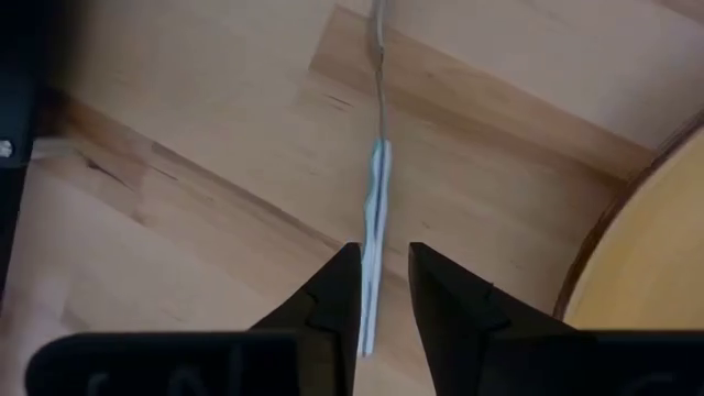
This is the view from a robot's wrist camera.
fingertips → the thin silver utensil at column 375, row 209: 55 mm
